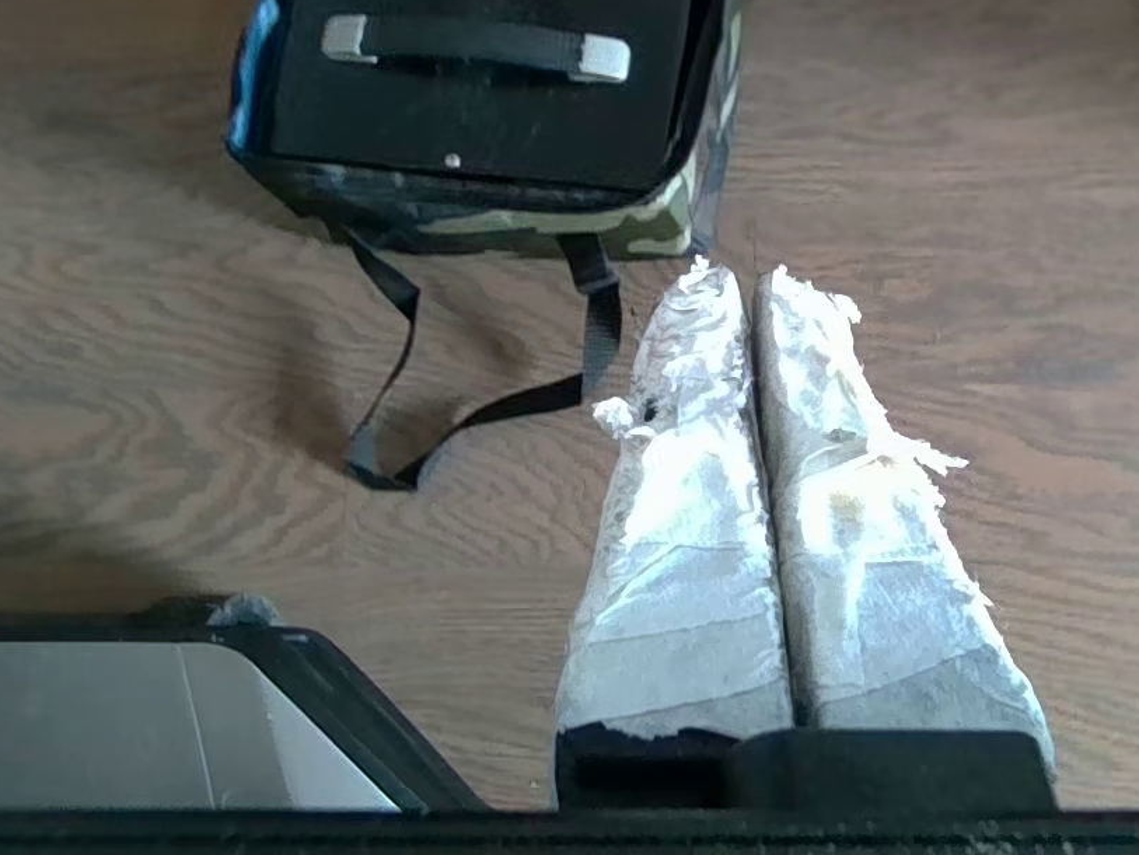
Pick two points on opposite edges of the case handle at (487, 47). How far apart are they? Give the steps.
Physical size ≈ 20.1 cm
Opposite edges: (322, 33), (629, 59)
Size in pixels = √((629 - 322)² + (59 - 33)²) = 308 px
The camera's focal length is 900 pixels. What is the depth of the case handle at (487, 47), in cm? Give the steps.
Depth = focal length × physical size / size in pixels = 900 × 20.1 / 308 = 58.7 cm
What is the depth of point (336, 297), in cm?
70.6
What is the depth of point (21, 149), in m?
0.752
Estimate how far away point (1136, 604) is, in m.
0.619
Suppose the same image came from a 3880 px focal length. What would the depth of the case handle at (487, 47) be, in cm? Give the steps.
Depth = focal length × physical size / size in pixels = 3880 × 20.1 / 308 = 253.2 cm
